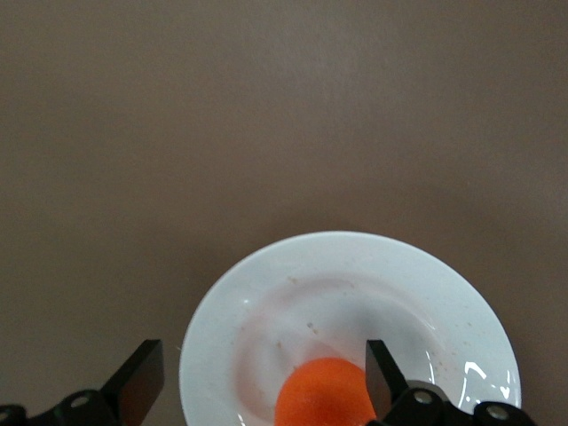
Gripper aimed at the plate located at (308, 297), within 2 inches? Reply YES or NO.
YES
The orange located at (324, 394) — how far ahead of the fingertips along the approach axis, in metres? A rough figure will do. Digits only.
0.04
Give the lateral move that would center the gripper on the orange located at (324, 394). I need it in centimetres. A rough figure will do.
3 right
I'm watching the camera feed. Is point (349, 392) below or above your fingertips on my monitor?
below
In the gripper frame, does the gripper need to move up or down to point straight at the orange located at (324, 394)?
down
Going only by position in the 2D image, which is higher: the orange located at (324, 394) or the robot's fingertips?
the robot's fingertips
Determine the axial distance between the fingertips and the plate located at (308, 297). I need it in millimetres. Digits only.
79
